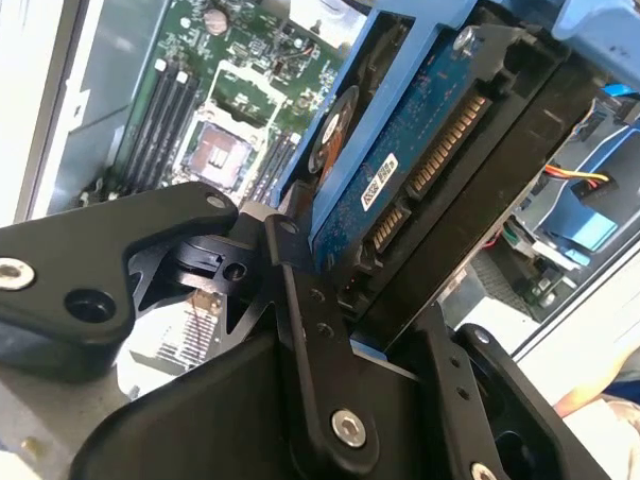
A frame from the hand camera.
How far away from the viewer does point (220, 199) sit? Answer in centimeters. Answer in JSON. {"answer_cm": 10.6}
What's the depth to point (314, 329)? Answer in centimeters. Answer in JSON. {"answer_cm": 8.0}
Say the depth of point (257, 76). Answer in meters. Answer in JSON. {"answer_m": 0.398}
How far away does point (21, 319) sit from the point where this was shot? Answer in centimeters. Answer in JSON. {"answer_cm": 5.7}
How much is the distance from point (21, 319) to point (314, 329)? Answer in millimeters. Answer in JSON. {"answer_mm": 46}
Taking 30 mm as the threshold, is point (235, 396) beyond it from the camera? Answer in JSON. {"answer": true}
